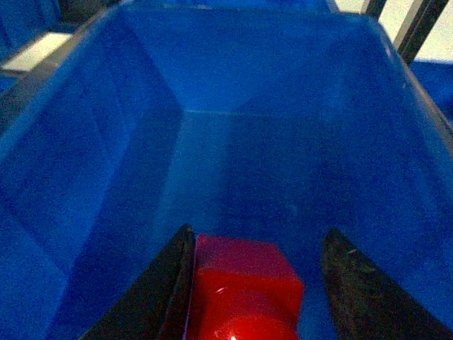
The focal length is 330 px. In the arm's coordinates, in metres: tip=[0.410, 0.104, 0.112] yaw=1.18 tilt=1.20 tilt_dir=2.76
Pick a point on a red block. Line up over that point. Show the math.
Red block: at (248, 289)
Where the gripper would land: (254, 236)
Offset right in the image ≈ -0.002 m
Offset up in the image ≈ -0.020 m
Image right, in the arm's axes = (cos(yaw), sin(yaw)) = (cos(1.18), sin(1.18)) = (0.381, 0.925)
Image up, in the arm's axes = (-sin(yaw), cos(yaw)) = (-0.925, 0.381)
Move = offset right · image right + offset up · image up = -0.002 · (0.381, 0.925) + (-0.020) · (-0.925, 0.381) = (0.018, -0.009) m
Goal = tip + move = (0.410, 0.104) + (0.018, -0.009) = (0.428, 0.095) m
Length of the move = √(0.018² + (-0.009)²) = 0.02012 m
Already lined up (within 0.02 m)? 0.02012 ≥ 0.02, so no
